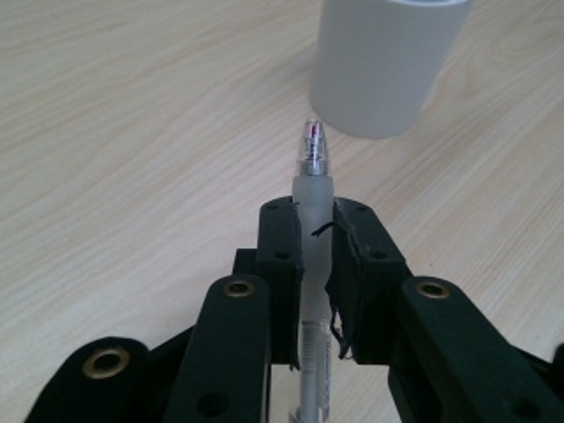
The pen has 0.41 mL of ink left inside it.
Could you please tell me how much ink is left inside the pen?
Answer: The pen has 0.41 mL of ink left inside it.
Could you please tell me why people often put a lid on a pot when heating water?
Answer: A lid keeps the heat in, so the water boils sooner.
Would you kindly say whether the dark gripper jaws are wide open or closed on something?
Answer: Closed on something
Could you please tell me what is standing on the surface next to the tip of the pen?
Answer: A white cup-like object is standing next to the tip of the pen.
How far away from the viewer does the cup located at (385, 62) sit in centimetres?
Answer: 22.2 centimetres.
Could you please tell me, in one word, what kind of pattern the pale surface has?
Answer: Woodgrain
